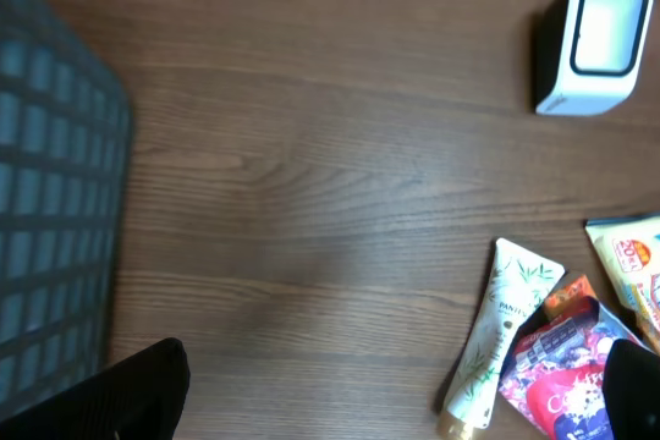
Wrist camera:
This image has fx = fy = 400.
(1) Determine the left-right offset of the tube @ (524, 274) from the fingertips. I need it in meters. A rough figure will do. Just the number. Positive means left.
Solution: -0.14
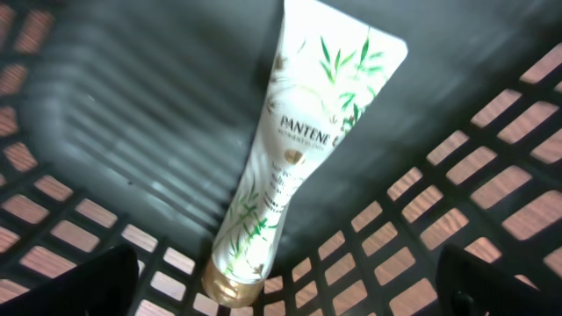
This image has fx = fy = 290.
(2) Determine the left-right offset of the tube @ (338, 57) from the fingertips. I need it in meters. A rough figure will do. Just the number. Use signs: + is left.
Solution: -0.03
